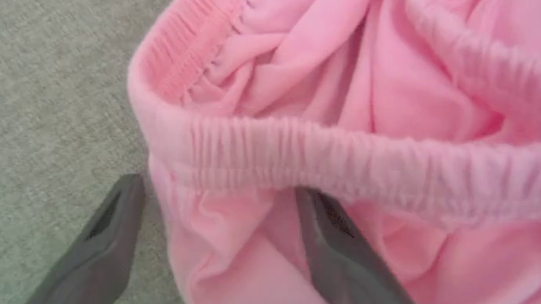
Where along the depth axis is the point at x=27, y=253, counting from the camera? No need to be exact. Say it as you would aloud.
Ninety-eight millimetres.
From the camera, how far is the point at x=60, y=191? No need to be exact. Say it as you would aloud.
One hundred five millimetres.
If I drew a straight line from the point at x=27, y=253 to the point at x=326, y=11, how long would it be? No need to be exact. Say it as you would aloud.
One hundred two millimetres.
